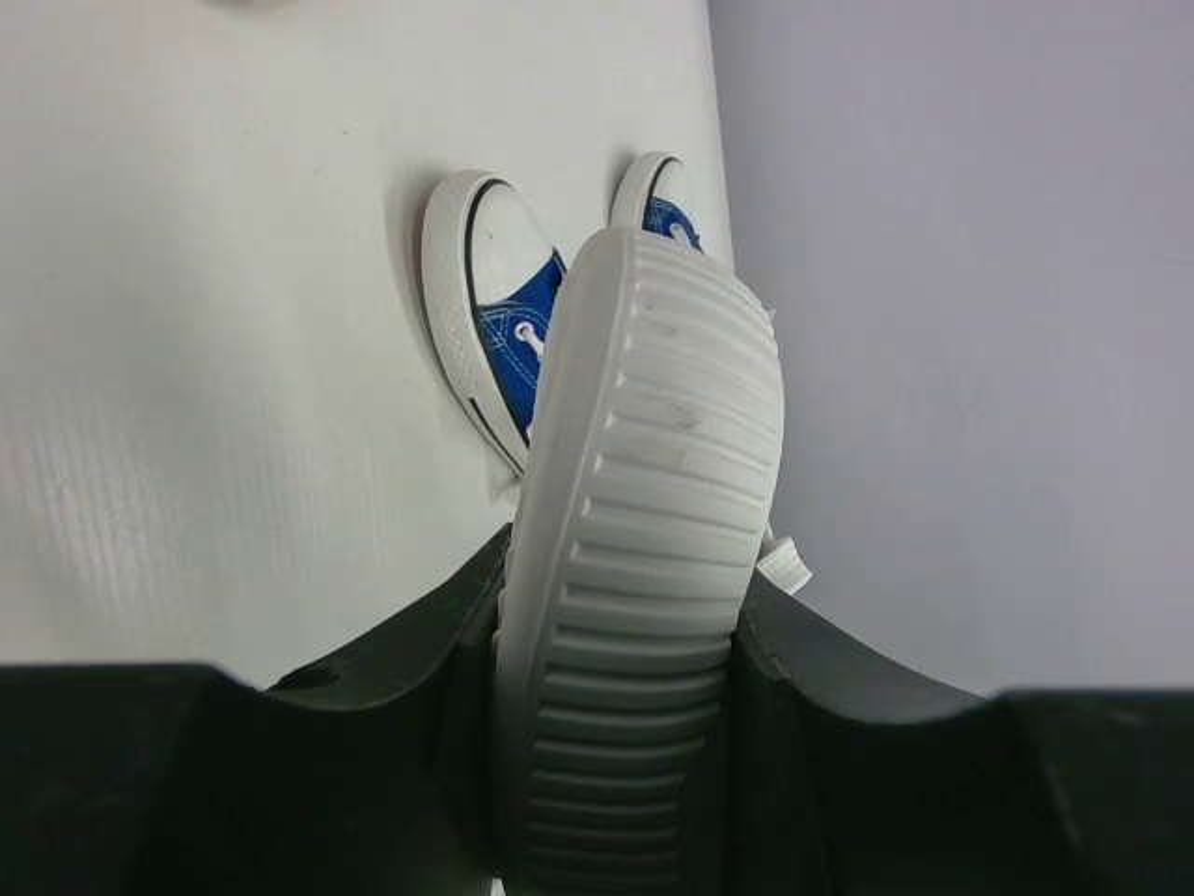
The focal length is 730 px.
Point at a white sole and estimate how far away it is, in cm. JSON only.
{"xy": [648, 486], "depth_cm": 8.8}
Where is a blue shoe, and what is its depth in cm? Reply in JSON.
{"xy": [491, 266], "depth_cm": 34.3}
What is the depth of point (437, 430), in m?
0.356
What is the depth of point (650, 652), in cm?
8.9
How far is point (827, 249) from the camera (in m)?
0.773
